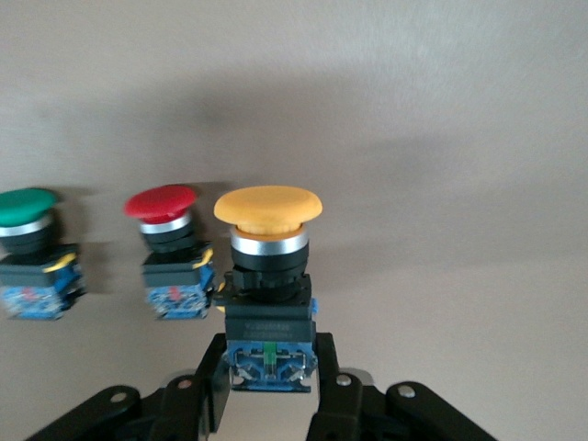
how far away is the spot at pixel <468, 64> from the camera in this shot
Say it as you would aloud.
nineteen centimetres

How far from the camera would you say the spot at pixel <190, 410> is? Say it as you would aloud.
ten centimetres

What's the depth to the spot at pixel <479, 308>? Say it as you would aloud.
twenty-four centimetres

